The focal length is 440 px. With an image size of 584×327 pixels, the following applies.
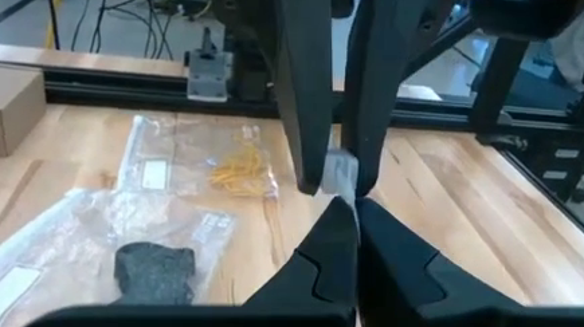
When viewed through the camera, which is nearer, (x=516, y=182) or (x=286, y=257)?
(x=286, y=257)

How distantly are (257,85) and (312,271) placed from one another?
52.9 centimetres

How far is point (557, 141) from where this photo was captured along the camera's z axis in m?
0.698

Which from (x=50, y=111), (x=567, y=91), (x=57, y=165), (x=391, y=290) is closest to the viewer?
(x=391, y=290)

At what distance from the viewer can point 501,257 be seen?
0.420m

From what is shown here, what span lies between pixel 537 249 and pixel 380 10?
1.408ft

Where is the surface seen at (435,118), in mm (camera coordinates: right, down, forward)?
(220, -69, 651)

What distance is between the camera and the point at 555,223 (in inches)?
19.15

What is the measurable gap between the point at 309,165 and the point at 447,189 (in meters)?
0.451

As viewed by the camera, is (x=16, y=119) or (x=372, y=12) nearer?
(x=372, y=12)

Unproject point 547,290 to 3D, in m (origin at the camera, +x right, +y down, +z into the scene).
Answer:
(0.235, 0.117, 0.391)

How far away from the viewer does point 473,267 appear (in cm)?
40.3

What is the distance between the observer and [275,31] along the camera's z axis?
10.5 centimetres

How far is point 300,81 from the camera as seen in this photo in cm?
10.0

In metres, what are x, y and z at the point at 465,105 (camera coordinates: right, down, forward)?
(0.283, -0.095, 0.693)

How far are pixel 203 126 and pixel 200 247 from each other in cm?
21.2

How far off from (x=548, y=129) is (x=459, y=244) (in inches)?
15.17

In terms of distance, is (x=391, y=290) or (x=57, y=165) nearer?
(x=391, y=290)

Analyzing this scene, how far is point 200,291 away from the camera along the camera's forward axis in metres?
0.333

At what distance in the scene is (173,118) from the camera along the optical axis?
1.807 feet

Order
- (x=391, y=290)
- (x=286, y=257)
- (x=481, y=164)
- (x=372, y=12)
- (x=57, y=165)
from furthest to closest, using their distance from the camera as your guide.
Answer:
1. (x=481, y=164)
2. (x=57, y=165)
3. (x=286, y=257)
4. (x=372, y=12)
5. (x=391, y=290)

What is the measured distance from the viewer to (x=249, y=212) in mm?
421

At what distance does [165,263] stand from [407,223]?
24.0cm
